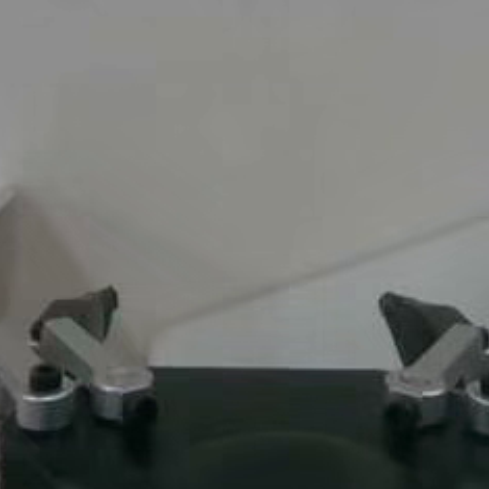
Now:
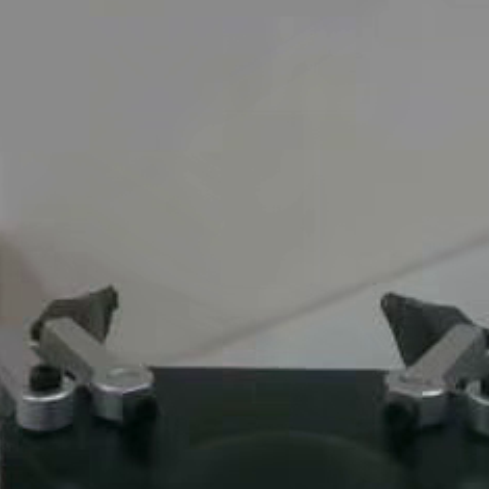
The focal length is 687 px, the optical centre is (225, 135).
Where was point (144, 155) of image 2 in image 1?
[165, 110]
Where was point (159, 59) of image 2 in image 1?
[183, 14]
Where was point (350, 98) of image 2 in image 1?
[374, 60]
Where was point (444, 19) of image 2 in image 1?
out of view
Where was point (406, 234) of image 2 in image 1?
[424, 199]
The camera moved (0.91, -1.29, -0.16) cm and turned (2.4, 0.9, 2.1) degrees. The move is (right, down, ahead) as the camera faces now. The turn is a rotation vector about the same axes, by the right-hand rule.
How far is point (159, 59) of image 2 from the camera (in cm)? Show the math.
Match in image 1: (183, 14)
Lens distortion: small
With the camera's turn undone = (183, 14) rotated by (-2.4, -0.9, -2.1) degrees = (169, 45)
Disparity in y = 45 − 59 = -14 px
Pixels from centre = 45 − 135 = -90 px
Depth = (focal length × move down − pixels from centre × move ahead) / disparity = (687 × (-1.29) − (-90) × (-0.16)) / (-14) = (-886.23 − 14.4) / (-14) = -900.63 / (-14) = 64.3 cm
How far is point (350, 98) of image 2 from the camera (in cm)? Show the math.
Match in image 1: (374, 60)
Lens distortion: small
With the camera's turn undone = (374, 60) rotated by (-2.4, -0.9, -2.1) degrees = (360, 84)
Disparity in y = 84 − 98 = -14 px
Pixels from centre = 84 − 135 = -51 px
Depth = (focal length × move down − pixels from centre × move ahead) / disparity = (687 × (-1.29) − (-51) × (-0.16)) / (-14) = (-886.23 − 8.16) / (-14) = -894.39 / (-14) = 63.9 cm
